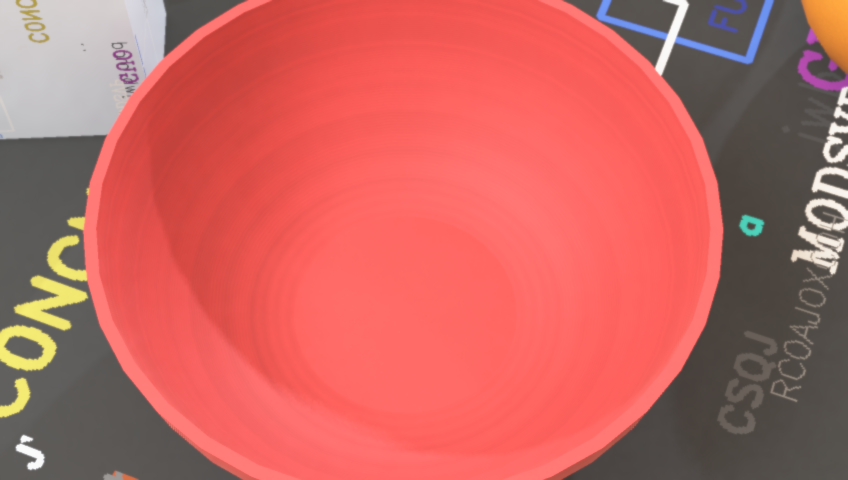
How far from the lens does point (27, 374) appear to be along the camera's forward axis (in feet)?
1.273

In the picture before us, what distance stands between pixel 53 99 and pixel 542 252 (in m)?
0.146

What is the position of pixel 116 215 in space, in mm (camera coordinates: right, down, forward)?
(-77, -6, 360)

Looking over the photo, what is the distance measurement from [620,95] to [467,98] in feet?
0.156

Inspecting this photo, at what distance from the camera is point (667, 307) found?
0.360 meters

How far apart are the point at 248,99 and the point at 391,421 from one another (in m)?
0.097

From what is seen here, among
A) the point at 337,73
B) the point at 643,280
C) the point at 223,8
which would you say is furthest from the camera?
the point at 223,8

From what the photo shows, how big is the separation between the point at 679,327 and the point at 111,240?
14.0 cm

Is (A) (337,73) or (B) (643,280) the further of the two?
(A) (337,73)

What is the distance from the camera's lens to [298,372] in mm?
383

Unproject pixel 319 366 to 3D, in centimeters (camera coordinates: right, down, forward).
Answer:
(-2.8, 3.4, 38.5)

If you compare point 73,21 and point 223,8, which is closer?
point 73,21

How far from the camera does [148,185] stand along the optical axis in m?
0.374

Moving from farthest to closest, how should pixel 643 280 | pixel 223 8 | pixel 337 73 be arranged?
pixel 223 8 > pixel 337 73 > pixel 643 280

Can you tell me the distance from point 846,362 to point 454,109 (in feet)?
0.421

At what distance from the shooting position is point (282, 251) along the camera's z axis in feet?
1.318

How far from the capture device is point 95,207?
0.348 metres

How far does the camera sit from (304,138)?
40.7 centimetres

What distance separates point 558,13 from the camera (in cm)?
38.1

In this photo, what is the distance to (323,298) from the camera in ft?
1.298

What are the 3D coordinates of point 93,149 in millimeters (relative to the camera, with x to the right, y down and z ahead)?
(-98, -27, 426)

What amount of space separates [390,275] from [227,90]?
0.221 feet

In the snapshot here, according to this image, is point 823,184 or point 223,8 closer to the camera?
point 823,184
